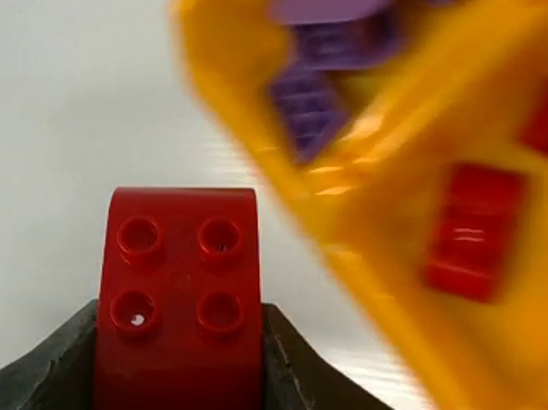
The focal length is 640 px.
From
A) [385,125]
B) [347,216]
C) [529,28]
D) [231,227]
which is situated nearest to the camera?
[231,227]

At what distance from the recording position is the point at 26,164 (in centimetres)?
47.3

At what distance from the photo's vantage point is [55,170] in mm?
457

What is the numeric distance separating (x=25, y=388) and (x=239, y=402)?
0.04m

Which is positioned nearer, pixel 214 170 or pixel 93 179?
pixel 214 170

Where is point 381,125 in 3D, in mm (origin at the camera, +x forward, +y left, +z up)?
(251, -40, 30)

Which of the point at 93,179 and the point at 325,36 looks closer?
the point at 325,36

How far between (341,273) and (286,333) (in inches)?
7.13

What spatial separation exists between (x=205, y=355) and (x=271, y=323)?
1.7cm

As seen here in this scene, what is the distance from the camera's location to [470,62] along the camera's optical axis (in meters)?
0.23

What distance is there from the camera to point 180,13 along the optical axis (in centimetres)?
30.4

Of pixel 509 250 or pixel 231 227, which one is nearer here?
pixel 231 227

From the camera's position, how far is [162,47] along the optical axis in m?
0.40

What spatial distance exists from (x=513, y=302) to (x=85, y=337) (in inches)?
9.30

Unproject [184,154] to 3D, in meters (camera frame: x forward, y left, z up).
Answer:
(0.396, 0.057, 0.031)

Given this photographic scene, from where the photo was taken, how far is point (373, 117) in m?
0.25

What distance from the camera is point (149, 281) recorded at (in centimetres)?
12.3

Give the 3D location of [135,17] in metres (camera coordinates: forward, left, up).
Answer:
(0.414, 0.091, 0.122)

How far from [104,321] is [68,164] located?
355 millimetres

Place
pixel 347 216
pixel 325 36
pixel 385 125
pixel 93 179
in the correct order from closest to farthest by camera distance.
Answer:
pixel 385 125 < pixel 347 216 < pixel 325 36 < pixel 93 179

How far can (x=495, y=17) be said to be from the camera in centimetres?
23.1

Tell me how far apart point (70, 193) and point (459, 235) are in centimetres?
27.7

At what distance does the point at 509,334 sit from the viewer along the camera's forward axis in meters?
0.30
